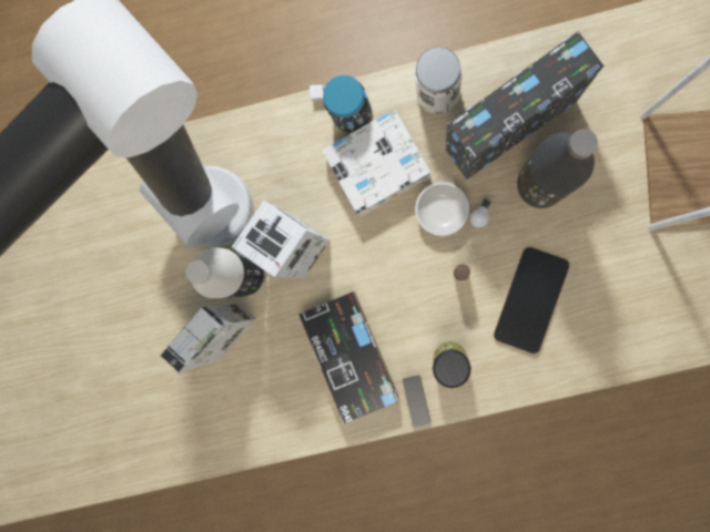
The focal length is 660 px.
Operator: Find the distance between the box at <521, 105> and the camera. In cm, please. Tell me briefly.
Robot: About 85.5 cm from the camera.
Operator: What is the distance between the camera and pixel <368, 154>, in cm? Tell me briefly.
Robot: 100.7 cm or so.
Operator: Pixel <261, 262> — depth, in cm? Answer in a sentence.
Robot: The depth is 87.1 cm.
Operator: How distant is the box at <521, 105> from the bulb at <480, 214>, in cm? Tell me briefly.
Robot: Looks like 19.6 cm.
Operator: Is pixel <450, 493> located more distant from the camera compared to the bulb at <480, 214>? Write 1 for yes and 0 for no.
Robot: 1
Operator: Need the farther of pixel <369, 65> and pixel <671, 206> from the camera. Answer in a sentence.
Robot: I think pixel <369, 65>.
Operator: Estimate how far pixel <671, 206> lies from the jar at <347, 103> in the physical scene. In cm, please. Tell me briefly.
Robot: approx 51.1 cm
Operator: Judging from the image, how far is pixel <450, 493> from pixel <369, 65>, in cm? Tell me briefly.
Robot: Around 108.2 cm.
